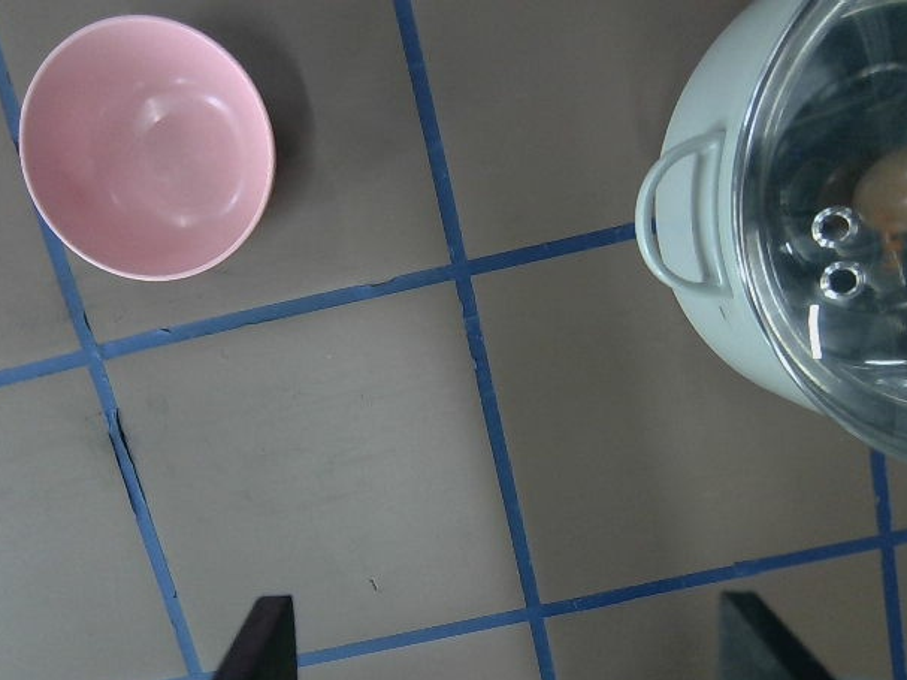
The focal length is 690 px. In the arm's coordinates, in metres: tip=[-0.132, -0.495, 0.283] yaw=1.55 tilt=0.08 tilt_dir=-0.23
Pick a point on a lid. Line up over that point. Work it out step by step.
Lid: pixel (837, 257)
Spot straight below the gripper: (474, 370)
Error right in the image ≈ 0.200 m
Error up in the image ≈ 0.070 m
Image right, in the arm's axes = (cos(yaw), sin(yaw)) = (cos(1.55), sin(1.55)) = (0.021, 1.000)
Image up, in the arm's axes = (-sin(yaw), cos(yaw)) = (-1.000, 0.021)
Move = error right * image right + error up * image up = 0.200 * (0.021, 1.000) + 0.070 * (-1.000, 0.021) = (-0.066, 0.201) m
Target = tip + move = (-0.132, -0.495) + (-0.066, 0.201) = (-0.198, -0.294) m
Length of the move = sqrt((-0.066)^2 + 0.201^2) = 0.212 m
Lined up to begin with (within 0.02 m)? 0.212 >= 0.02, so no
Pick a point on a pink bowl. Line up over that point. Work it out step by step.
Pink bowl: pixel (147, 142)
Spot straight below the gripper: (474, 370)
Error right in the image ≈ -0.191 m
Error up in the image ≈ 0.139 m
Image right, in the arm's axes = (cos(yaw), sin(yaw)) = (cos(1.55), sin(1.55)) = (0.021, 1.000)
Image up, in the arm's axes = (-sin(yaw), cos(yaw)) = (-1.000, 0.021)
Move = error right * image right + error up * image up = -0.191 * (0.021, 1.000) + 0.139 * (-1.000, 0.021) = (-0.143, -0.188) m
Target = tip + move = (-0.132, -0.495) + (-0.143, -0.188) = (-0.275, -0.683) m
Length of the move = sqrt((-0.143)^2 + (-0.188)^2) = 0.236 m
Lined up to begin with (within 0.02 m)? 0.236 >= 0.02, so no
